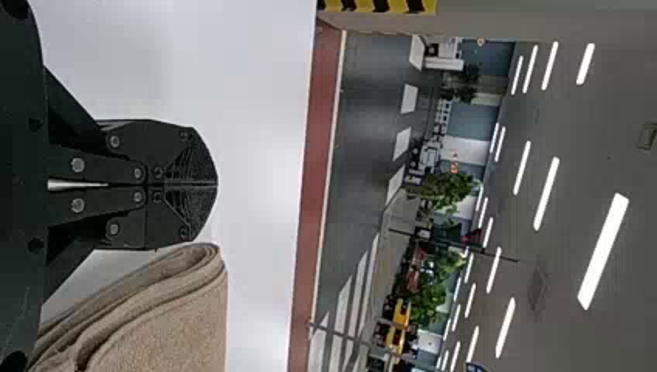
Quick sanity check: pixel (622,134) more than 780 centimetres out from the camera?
No.

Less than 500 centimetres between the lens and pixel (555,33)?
Yes.

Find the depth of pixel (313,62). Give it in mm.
Roughly 2473 millimetres.

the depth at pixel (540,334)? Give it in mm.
The depth is 4606 millimetres.

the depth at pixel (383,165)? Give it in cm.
I'd estimate 582.0 centimetres.

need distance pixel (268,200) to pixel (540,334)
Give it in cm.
That's roughly 552.7 centimetres.

